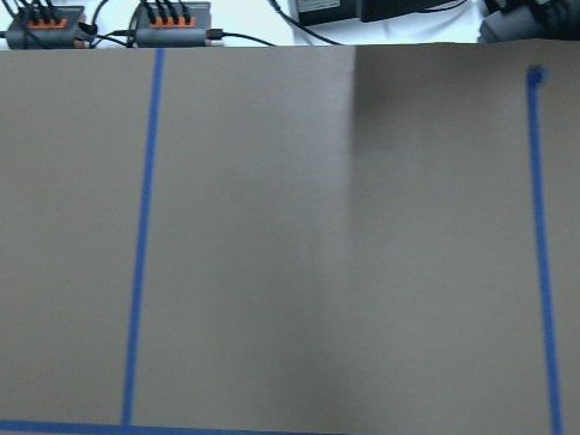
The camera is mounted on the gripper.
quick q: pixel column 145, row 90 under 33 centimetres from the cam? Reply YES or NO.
NO.
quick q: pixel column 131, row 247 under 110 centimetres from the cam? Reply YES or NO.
YES.
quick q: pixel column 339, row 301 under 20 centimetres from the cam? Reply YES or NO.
NO.
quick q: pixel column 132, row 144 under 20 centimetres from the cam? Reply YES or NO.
NO.
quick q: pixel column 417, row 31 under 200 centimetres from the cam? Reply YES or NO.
YES.
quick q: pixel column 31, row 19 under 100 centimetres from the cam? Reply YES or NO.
YES.
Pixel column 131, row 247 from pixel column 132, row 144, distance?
Roughly 11.2 centimetres in a straight line.
